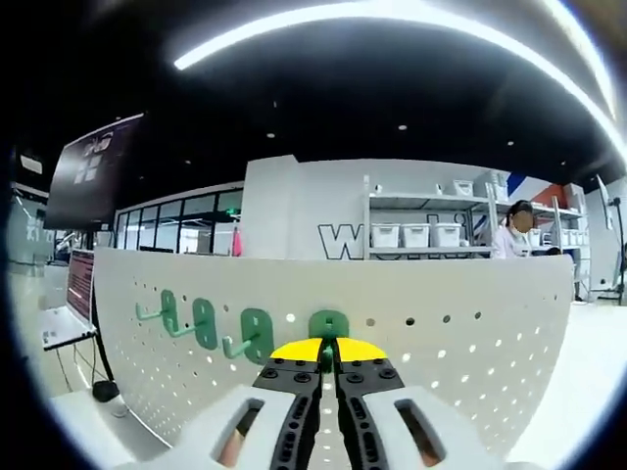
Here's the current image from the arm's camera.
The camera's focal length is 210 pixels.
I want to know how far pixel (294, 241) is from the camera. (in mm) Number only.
2720
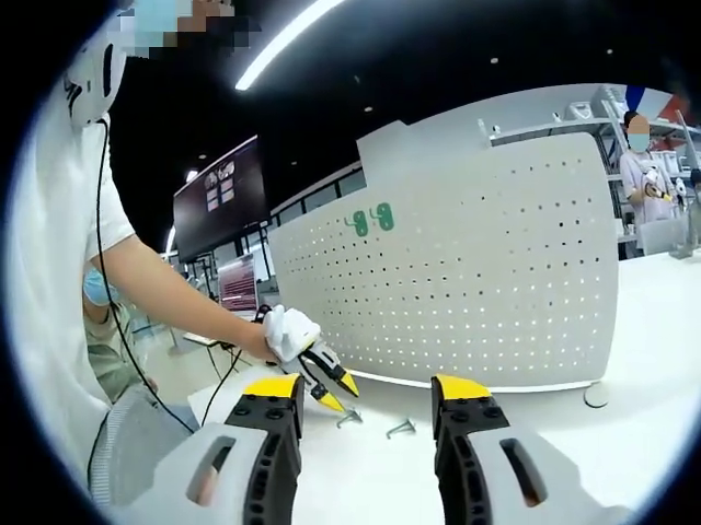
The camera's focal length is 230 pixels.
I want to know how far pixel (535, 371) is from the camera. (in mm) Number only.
259
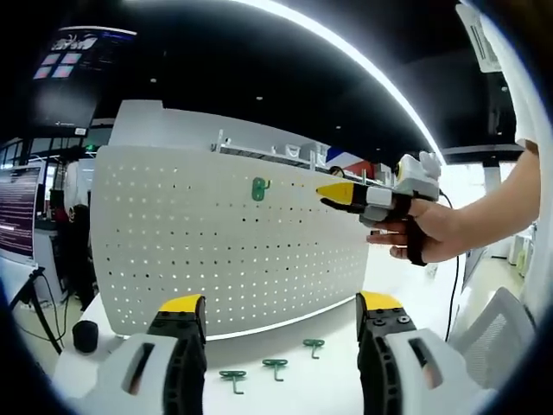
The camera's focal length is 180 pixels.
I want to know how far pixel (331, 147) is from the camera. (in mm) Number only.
3962
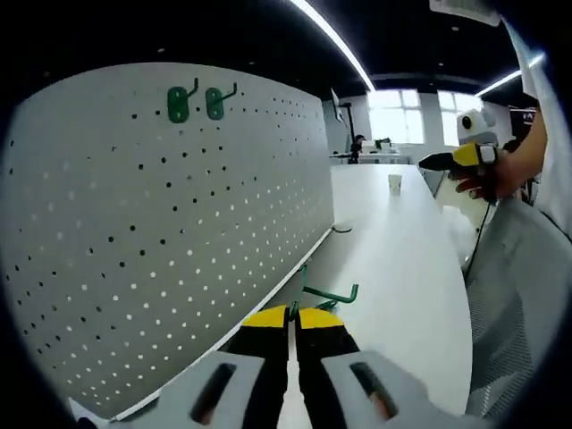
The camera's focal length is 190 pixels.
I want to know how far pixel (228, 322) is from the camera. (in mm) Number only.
240
